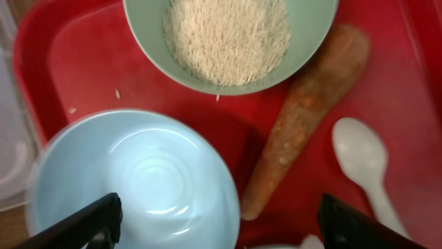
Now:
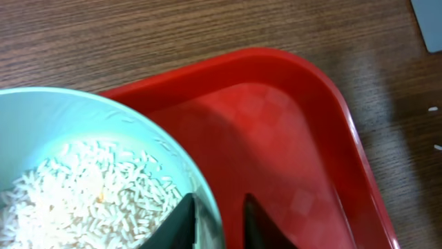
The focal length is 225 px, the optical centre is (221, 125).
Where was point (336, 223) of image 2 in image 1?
[400, 25]
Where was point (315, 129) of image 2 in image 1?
out of view
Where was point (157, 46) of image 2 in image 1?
out of view
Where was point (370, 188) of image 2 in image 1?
out of view
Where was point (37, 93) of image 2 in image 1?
out of view
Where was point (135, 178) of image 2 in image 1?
out of view
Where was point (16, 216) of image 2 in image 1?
[181, 3]
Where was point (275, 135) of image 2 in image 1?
out of view
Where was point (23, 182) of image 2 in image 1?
out of view
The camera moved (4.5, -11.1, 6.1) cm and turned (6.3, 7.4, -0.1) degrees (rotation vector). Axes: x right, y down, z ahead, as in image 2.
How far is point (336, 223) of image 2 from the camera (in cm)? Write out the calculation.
Same point in image 1: (400, 25)
Lens distortion: small
With the camera's turn undone = (400, 25) rotated by (-6.3, -7.4, 0.1) degrees = (351, 61)
Shift in y = 61 - 223 = -162 px
Pixels from centre = 61 - 125 = -64 px
Depth = (focal length * move down - pixels from centre * move ahead) / shift = (225 * (-11.1) - (-64) * 6.1) / (-162) = (-2497.5 - (-390.4)) / (-162) = -2107.1 / (-162) = 13.0 cm
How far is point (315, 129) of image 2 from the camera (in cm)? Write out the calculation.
Same point in image 1: out of view, so can't triangulate
Estimated depth ≈ 12.8 cm
